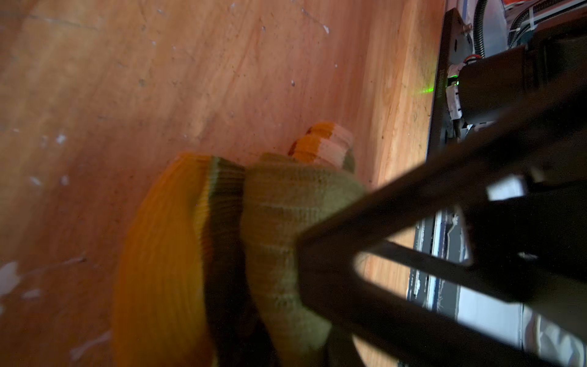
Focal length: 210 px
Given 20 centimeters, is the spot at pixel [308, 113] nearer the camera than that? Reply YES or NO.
YES
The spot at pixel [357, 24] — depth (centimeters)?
Around 14.8 centimeters
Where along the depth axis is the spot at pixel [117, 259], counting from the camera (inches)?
Around 2.9 inches
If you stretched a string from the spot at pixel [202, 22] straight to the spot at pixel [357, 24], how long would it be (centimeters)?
Around 11.0 centimeters
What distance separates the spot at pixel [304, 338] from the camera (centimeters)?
Around 5.8 centimeters
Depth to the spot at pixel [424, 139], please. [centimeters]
Around 20.5 centimeters
